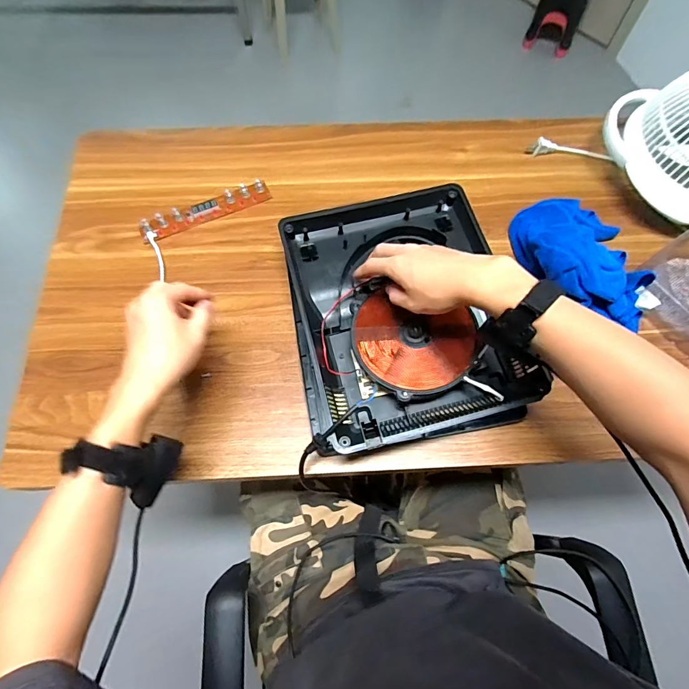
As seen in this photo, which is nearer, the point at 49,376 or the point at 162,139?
the point at 49,376

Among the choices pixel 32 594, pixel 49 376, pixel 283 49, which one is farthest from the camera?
pixel 283 49

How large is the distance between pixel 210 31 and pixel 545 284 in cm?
248.8

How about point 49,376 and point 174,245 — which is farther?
point 174,245

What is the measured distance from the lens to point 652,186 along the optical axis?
0.617m

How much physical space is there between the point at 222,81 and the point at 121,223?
204.0cm

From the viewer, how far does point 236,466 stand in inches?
19.16

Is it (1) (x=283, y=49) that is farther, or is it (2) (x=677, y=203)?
(1) (x=283, y=49)

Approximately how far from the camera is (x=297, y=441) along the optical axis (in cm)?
49.7

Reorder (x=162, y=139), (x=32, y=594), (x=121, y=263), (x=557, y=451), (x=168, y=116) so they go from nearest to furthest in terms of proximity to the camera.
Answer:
(x=32, y=594)
(x=557, y=451)
(x=121, y=263)
(x=162, y=139)
(x=168, y=116)

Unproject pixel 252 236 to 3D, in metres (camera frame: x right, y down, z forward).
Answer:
(-0.141, -0.160, 0.635)

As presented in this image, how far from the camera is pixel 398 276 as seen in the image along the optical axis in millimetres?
444

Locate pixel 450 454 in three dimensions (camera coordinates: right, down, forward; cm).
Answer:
(13.4, 14.2, 49.1)

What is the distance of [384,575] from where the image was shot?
0.542 m

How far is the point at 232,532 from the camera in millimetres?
958

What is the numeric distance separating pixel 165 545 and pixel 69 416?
20.72 inches

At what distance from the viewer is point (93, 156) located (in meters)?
0.688

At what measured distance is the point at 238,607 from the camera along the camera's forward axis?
49.6 centimetres

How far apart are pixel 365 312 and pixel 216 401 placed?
22.8 cm

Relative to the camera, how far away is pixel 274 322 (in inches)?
22.54

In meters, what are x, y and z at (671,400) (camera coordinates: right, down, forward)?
(0.251, 0.045, 0.298)

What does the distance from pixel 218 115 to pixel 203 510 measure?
221.6 cm

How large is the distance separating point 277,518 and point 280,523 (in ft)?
0.035
